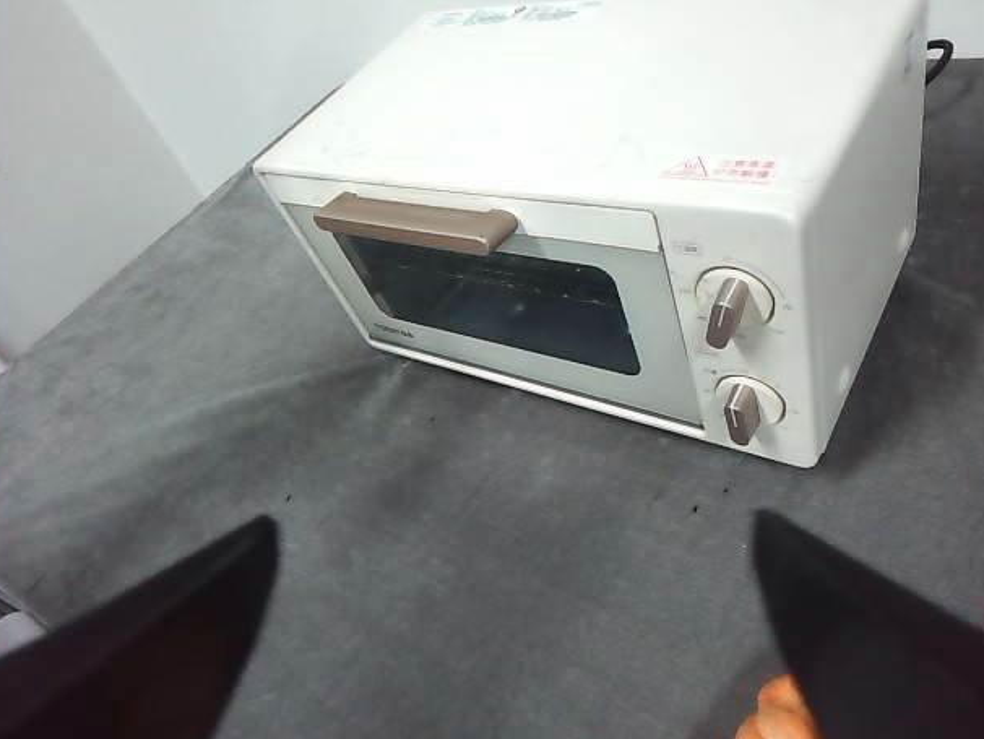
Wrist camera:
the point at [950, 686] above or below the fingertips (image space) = Below
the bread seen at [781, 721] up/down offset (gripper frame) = Down by 18.2 centimeters
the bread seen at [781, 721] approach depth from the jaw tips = 12.9 centimeters
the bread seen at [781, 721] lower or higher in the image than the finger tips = Lower
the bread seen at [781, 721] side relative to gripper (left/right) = Right
